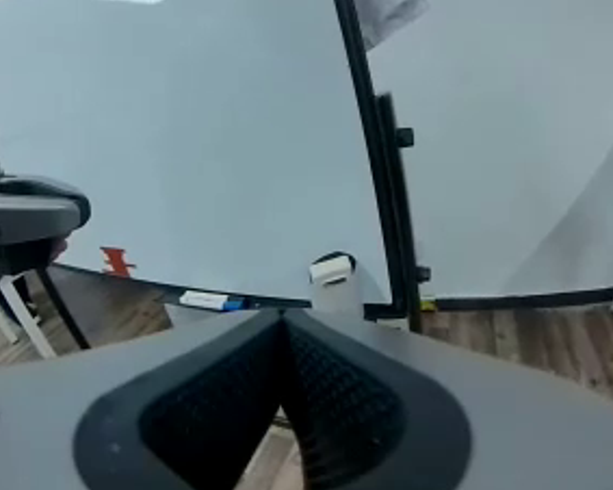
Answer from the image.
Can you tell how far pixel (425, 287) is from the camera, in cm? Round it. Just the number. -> 157
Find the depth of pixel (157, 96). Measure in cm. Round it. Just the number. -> 46
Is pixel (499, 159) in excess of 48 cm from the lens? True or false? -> True
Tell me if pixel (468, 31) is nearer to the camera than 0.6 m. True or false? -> False
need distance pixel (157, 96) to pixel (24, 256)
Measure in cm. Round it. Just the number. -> 33
